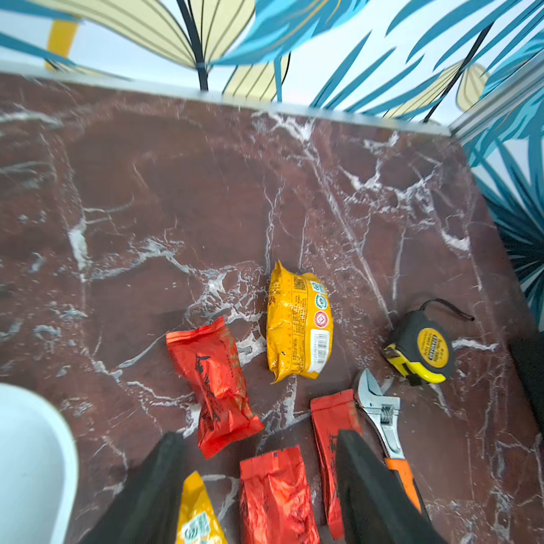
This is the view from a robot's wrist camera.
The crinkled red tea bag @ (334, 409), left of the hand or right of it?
right
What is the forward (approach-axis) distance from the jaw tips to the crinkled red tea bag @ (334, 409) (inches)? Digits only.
6
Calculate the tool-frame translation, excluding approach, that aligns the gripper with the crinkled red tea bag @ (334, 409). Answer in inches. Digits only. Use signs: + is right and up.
3, -6
